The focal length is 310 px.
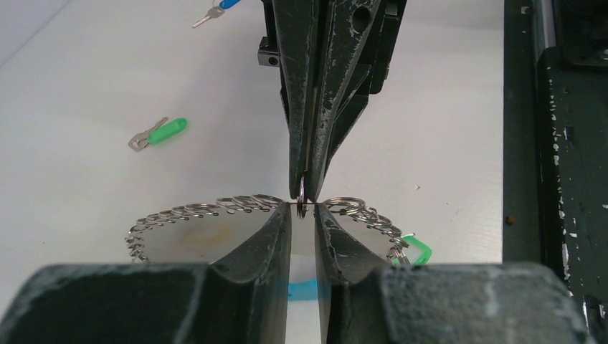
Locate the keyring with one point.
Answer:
[236, 204]

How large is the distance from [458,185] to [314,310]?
0.163 m

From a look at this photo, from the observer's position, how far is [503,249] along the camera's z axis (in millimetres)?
253

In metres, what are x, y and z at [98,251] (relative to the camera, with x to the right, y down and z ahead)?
(-0.197, 0.073, 0.291)

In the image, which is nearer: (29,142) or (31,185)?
(31,185)

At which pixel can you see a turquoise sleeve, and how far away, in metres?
(305, 290), 0.246 metres

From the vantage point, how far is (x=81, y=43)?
47.7cm

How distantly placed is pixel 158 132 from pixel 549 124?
0.402 m

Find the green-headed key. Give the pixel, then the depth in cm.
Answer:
(168, 130), 34.8 cm

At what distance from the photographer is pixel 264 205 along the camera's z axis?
14.8 centimetres

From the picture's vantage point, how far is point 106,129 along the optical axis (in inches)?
14.67

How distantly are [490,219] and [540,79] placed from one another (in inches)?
7.26

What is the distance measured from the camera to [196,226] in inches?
6.12

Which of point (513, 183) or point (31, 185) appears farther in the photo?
point (31, 185)

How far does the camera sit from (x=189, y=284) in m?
0.033

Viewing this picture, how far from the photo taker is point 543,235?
25.3 cm

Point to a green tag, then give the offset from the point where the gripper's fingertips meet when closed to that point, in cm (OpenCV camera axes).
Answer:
[419,247], offset (9.4, 4.2, 10.0)

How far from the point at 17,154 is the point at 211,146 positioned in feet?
0.829

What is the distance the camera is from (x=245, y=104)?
35.8cm

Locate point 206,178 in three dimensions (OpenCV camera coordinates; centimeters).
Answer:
(-10.2, 0.4, 31.5)

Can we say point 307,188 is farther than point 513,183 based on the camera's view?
No
